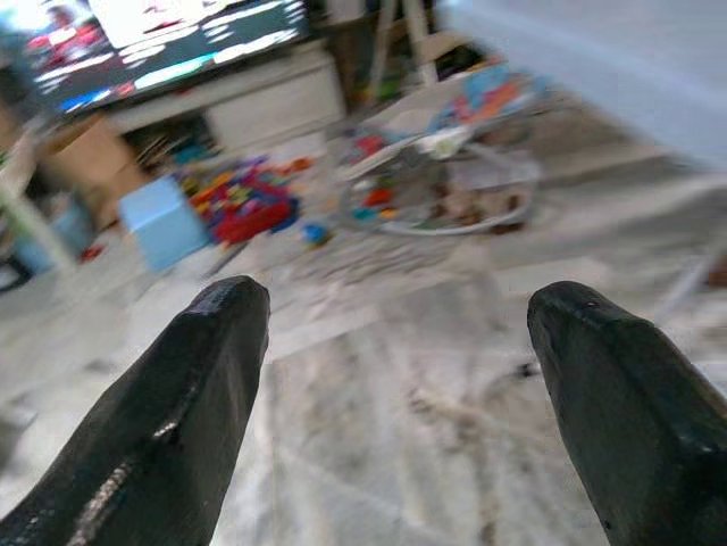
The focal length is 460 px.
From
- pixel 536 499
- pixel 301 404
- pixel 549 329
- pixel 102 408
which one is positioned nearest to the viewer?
pixel 102 408

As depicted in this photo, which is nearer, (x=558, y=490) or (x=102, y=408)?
(x=102, y=408)

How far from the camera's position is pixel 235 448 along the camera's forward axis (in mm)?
83

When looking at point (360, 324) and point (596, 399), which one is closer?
point (596, 399)

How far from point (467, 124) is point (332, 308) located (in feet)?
2.01

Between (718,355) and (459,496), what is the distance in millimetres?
582

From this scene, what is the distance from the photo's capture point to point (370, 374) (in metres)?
1.06

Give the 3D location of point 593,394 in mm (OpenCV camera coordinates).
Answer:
(39, 21, 76)

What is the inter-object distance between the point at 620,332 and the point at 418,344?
1036 millimetres

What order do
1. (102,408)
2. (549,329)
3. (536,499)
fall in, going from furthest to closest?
(536,499)
(549,329)
(102,408)

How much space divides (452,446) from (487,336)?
27.8cm

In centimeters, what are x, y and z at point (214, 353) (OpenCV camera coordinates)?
(-2.2, 1.3, 6.9)

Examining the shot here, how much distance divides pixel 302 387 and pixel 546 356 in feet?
3.38

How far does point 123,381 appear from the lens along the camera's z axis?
0.06 meters

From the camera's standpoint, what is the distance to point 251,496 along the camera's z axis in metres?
0.92

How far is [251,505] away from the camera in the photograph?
90.2cm

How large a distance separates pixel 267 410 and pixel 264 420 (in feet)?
0.08

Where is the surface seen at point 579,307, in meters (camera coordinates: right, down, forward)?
(0.041, 0.007, 0.084)

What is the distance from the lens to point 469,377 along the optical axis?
99.3 cm

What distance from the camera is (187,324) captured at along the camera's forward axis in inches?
2.94

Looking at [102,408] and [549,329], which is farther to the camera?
[549,329]

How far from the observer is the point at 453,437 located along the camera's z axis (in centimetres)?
90.8

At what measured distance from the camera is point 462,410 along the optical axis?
3.096 feet
